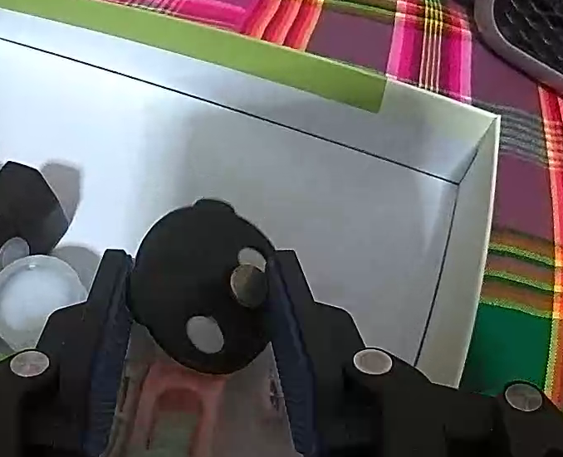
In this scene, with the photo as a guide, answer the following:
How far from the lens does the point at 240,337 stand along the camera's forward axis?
11.9 cm

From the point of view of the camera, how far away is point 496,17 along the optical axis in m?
0.199

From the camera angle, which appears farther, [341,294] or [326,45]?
[326,45]

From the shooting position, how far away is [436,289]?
6.05 inches

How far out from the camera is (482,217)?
0.431ft

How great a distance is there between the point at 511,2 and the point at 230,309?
0.172m

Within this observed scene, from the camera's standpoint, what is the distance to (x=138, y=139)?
0.573 feet

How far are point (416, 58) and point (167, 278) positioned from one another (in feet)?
0.526

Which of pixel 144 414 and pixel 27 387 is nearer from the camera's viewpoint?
pixel 27 387

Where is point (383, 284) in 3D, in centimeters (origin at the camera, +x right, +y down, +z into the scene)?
(3.1, 1.8, 15.3)

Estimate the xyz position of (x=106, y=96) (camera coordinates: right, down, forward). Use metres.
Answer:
(-0.067, -0.050, 0.184)

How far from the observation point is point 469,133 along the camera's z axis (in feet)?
0.502

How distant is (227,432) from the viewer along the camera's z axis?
0.419 ft

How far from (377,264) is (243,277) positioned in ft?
0.175

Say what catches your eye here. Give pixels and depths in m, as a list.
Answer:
- black round knob [198, 299]: 0.117 m

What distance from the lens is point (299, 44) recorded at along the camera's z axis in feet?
0.704

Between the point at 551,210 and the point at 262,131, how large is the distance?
0.377 feet

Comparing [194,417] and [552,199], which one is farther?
[552,199]
